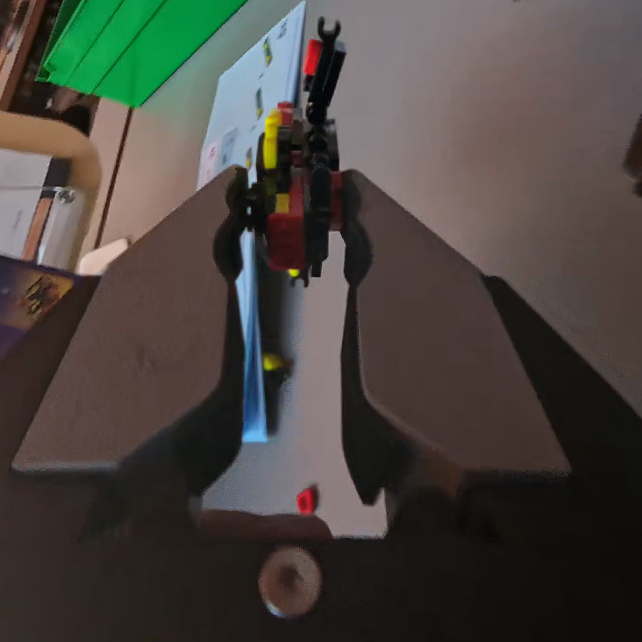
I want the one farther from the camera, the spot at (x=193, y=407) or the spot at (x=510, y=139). The spot at (x=510, y=139)
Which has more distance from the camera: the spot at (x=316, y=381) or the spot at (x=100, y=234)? The spot at (x=100, y=234)
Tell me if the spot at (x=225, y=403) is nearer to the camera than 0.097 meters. Yes
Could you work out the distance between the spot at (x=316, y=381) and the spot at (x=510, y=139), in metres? 0.120 meters
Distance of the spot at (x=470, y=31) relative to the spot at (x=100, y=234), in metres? 0.440 meters
